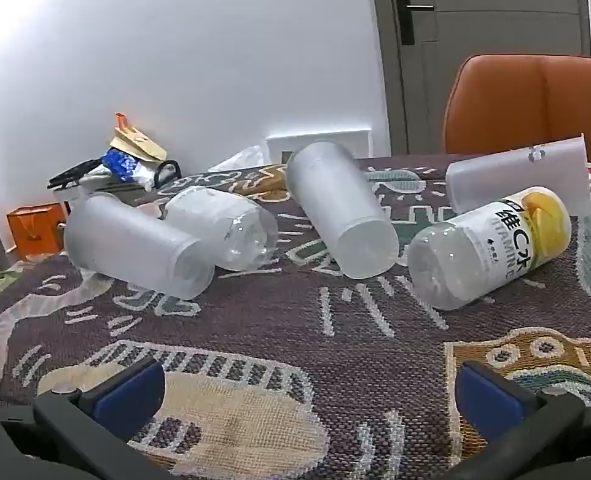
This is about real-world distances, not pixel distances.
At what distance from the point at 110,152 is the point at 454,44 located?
1.554m

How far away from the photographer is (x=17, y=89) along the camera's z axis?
2139 mm

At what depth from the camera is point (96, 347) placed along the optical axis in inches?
13.04

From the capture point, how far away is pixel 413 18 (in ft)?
5.214

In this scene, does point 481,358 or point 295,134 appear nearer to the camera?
point 481,358

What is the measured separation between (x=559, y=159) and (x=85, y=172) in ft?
6.980

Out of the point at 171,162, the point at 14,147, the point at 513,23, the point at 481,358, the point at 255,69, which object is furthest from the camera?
the point at 14,147

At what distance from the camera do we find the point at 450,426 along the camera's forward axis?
0.211 metres

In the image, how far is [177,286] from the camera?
370 millimetres

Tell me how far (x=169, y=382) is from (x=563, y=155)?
0.382 m

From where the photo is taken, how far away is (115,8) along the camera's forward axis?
183.5 centimetres

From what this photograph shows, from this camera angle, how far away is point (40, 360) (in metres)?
0.321

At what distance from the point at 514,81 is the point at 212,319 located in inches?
30.89

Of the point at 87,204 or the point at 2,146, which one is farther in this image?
the point at 2,146

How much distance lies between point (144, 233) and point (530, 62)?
2.759ft

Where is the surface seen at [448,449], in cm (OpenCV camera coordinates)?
(7.6, 10.3, 20.1)

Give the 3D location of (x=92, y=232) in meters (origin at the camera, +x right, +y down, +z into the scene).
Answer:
(-0.190, -0.008, 0.399)

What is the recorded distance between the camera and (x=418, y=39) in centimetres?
162.0

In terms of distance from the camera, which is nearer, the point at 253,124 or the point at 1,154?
the point at 253,124

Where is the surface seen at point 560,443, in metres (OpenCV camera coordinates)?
(0.047, 0.036, 0.066)

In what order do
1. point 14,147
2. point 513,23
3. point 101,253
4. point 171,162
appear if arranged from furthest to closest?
1. point 14,147
2. point 171,162
3. point 513,23
4. point 101,253

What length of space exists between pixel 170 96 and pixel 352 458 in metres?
2.012

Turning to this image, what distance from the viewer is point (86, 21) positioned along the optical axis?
1890 millimetres
